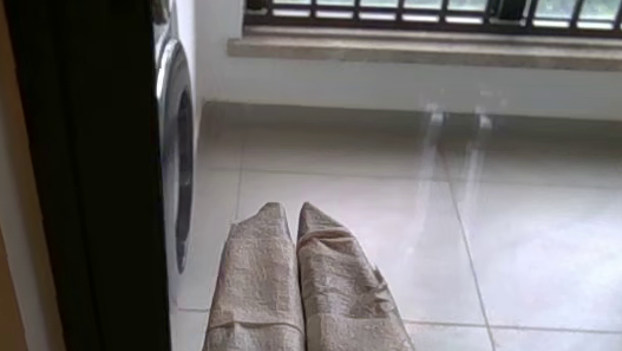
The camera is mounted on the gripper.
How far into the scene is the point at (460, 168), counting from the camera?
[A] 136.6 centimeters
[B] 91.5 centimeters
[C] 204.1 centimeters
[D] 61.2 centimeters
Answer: C
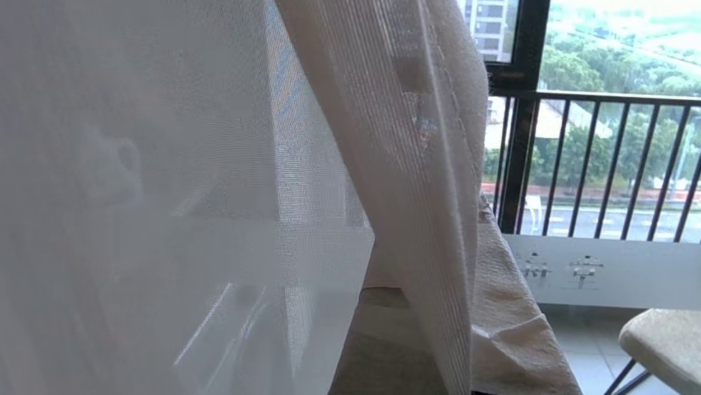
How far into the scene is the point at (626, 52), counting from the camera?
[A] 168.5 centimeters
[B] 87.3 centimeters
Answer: A
